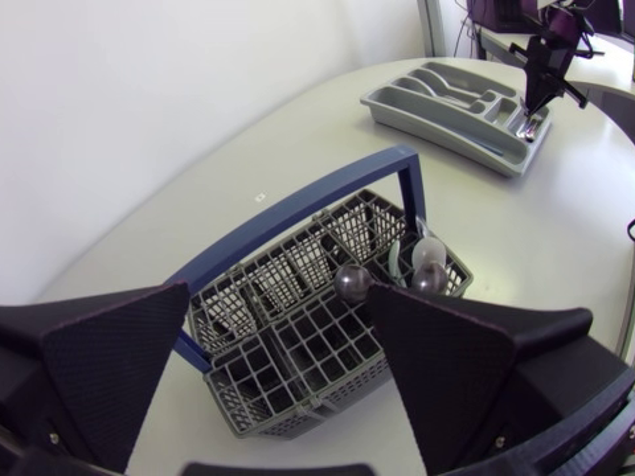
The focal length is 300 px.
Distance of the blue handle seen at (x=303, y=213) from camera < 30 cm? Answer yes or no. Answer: yes
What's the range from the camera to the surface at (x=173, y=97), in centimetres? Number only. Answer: 57.5
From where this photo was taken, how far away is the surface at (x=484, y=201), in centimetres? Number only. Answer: 40.4
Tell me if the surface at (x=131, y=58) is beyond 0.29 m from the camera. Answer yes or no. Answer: yes
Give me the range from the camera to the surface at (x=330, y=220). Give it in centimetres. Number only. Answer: 29.6
